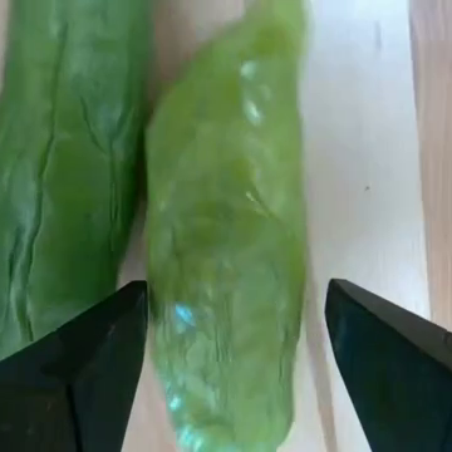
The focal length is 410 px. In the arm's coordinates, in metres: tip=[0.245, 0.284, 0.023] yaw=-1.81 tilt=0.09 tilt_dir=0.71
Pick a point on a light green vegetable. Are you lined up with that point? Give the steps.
Light green vegetable: pixel (225, 225)
Where the gripper would land: (240, 297)
Offset right in the image ≈ -0.004 m
Offset up in the image ≈ 0.022 m
Image right, in the arm's axes = (cos(yaw), sin(yaw)) = (cos(-1.81), sin(-1.81)) = (-0.237, -0.972)
Image up, in the arm's axes = (-sin(yaw), cos(yaw)) = (0.972, -0.237)
Move = offset right × image right + offset up × image up = -0.004 × (-0.237, -0.972) + 0.022 × (0.972, -0.237) = (0.022, -0.001) m
Target = tip + move = (0.245, 0.284) + (0.022, -0.001) = (0.267, 0.283) m
Distance to move = √(0.022² + (-0.001)²) = 0.022 m
Lined up (within 0.02 m)? 0.022 ≥ 0.02, so no
